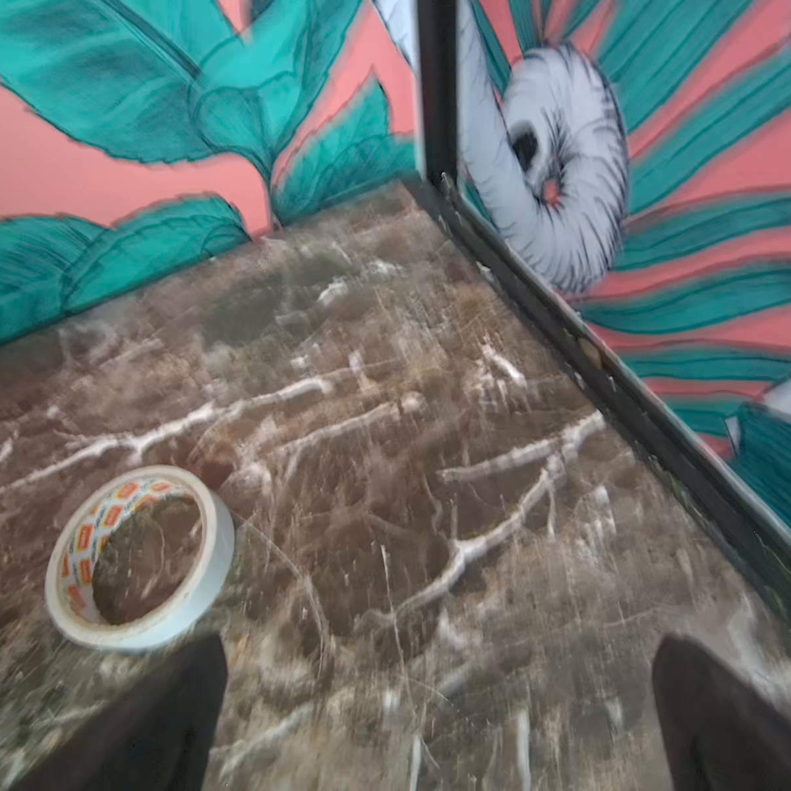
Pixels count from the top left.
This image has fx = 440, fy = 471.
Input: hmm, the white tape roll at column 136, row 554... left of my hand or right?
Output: The answer is left.
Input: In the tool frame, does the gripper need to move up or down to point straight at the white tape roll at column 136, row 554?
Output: Move down.
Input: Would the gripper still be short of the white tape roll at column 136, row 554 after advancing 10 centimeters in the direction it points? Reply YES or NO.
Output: YES
